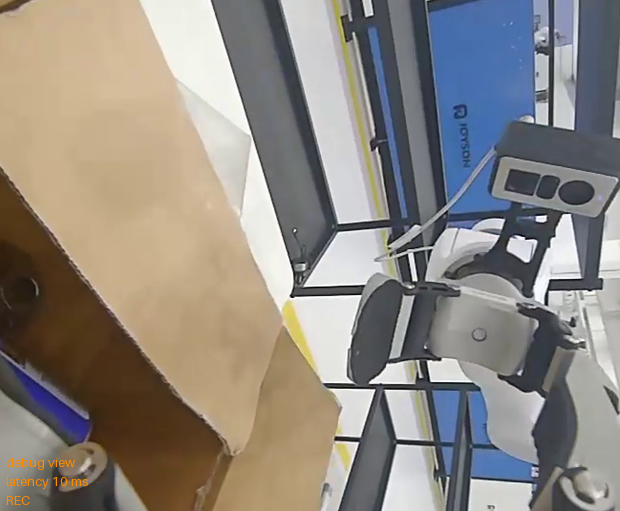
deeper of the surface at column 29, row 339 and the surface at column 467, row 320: The surface at column 29, row 339.
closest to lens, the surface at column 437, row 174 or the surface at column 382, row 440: The surface at column 437, row 174.
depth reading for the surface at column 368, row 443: 160cm.
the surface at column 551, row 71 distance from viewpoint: 263cm.
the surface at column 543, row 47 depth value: 254cm.
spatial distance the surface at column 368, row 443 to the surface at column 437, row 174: 99cm.
